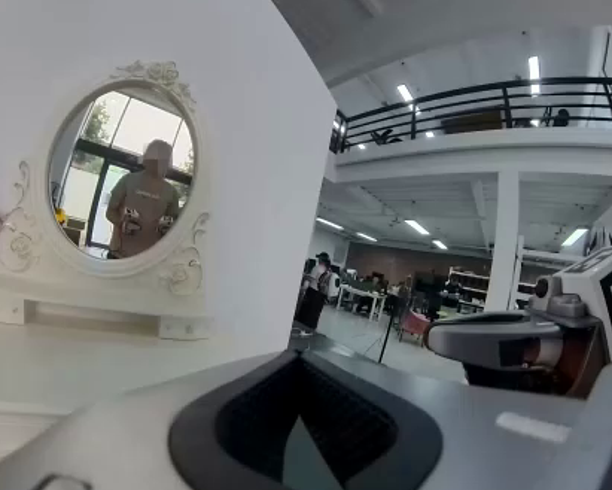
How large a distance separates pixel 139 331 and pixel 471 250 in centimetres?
694.5

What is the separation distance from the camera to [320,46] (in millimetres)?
3716

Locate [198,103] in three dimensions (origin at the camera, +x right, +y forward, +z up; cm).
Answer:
(-38.5, 68.9, 51.8)

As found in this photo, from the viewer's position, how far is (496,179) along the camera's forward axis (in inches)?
80.89

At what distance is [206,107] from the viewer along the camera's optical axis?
0.71 metres

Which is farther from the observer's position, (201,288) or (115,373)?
(201,288)

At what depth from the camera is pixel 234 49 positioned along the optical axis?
740 mm

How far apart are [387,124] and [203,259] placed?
12.227ft

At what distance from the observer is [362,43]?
3.34 m

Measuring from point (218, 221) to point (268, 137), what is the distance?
0.44 m

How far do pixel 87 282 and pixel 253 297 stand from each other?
65.2 centimetres

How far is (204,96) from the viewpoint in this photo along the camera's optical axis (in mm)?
700

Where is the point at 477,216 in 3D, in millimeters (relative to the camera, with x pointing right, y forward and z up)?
(3150, 3588, 520)

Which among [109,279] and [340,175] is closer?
[109,279]

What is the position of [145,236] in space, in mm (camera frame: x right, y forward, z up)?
(-514, 623, 29)

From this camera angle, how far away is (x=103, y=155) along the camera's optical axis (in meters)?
0.52

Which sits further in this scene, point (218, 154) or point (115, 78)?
point (218, 154)

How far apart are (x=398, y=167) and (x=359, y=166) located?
0.69 meters

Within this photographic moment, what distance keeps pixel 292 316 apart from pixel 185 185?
0.84m

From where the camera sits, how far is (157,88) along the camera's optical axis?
1.844 ft

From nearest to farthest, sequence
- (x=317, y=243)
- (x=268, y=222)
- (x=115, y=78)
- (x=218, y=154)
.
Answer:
(x=115, y=78)
(x=218, y=154)
(x=268, y=222)
(x=317, y=243)

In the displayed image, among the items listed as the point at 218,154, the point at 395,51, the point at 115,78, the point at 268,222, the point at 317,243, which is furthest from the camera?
the point at 317,243

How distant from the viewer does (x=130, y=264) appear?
0.58 meters
